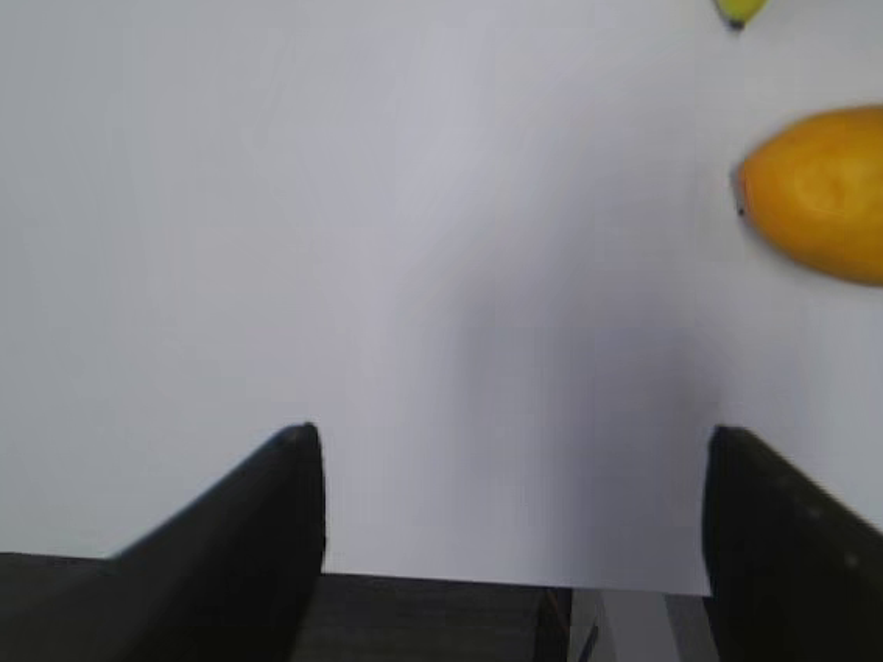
Determine how far the end effector tips are from the mango at pixel (877, 190). -> about 6.7in
